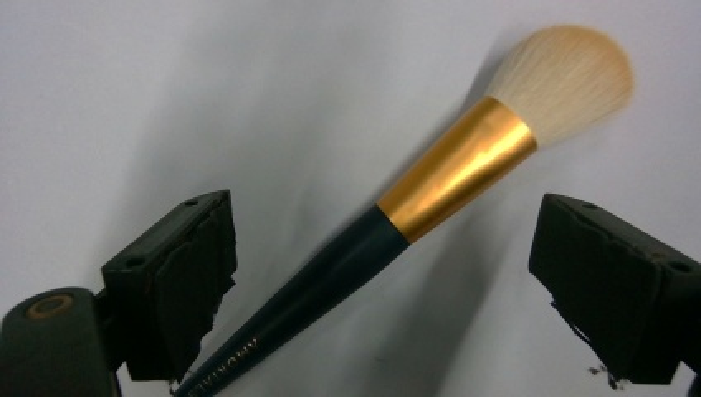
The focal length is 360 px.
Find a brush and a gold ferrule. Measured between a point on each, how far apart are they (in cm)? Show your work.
Brush: pixel (561, 86), depth ~ 9.4 cm
Gold ferrule: pixel (485, 144), depth ~ 10.0 cm
Difference in the image plane ~ 2.3 cm
Depth difference = 10.0 - 9.4 = 0.6 cm
Distance = sqrt(difference in the image plane**2 + depth difference**2) = sqrt(2.3**2 + 0.6**2) = 2.4 cm
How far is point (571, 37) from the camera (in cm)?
9.4
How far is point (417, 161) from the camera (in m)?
0.108
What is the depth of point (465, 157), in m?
0.101
